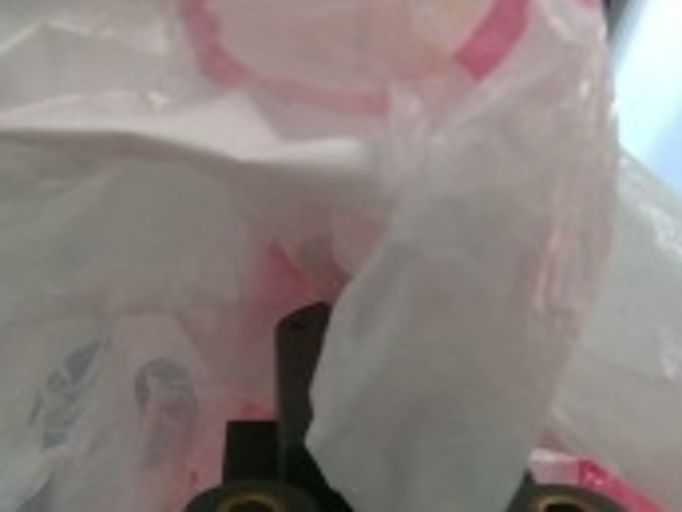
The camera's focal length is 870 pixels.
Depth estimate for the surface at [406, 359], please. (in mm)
75
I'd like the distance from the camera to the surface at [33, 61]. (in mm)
94
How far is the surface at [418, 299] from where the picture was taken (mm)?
74
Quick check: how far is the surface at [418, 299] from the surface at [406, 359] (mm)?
5
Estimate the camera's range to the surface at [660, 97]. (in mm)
1738
